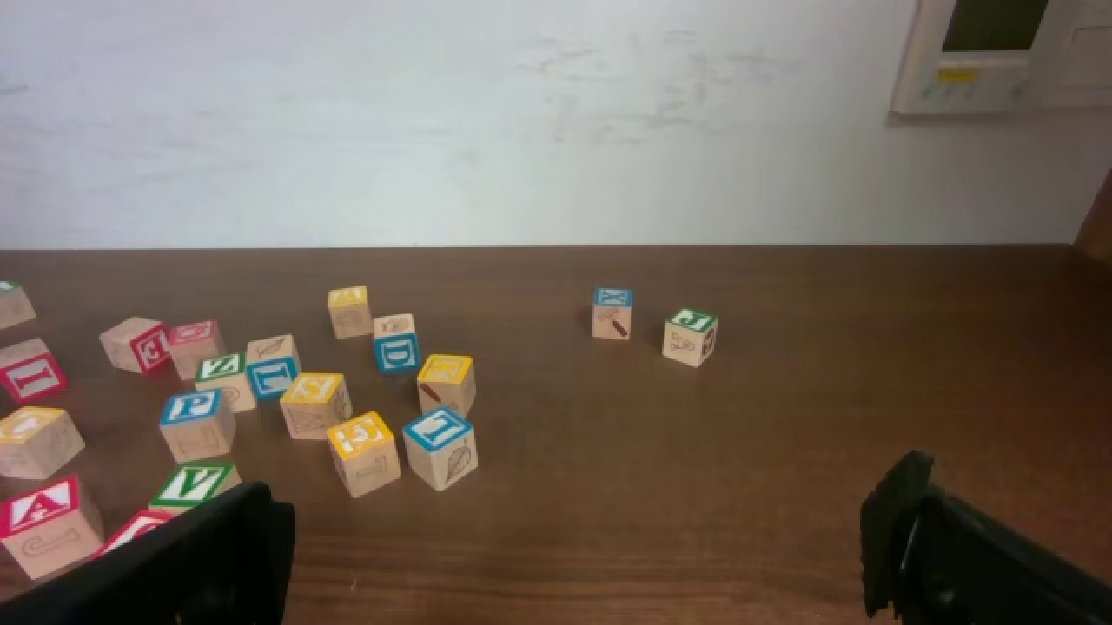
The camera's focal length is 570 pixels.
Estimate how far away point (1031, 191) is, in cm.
59.6
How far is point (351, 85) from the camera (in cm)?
55.4
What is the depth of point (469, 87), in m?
0.554
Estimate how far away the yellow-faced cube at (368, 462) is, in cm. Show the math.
Actual size ≈ 4.1 cm
Edges: (352, 420), (378, 487)
Size in pixels = √((378 - 352)² + (487 - 420)²) = 72 px
Depth = focal length · actual size / size in pixels = 570 · 4.1 / 72 = 32.5 cm
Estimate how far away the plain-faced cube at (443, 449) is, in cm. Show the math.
Actual size ≈ 4.1 cm
Edges: (422, 417), (461, 477)
Size in pixels = √((461 - 422)² + (477 - 417)²) = 72 px
Depth = focal length · actual size / size in pixels = 570 · 4.1 / 72 = 32.5 cm
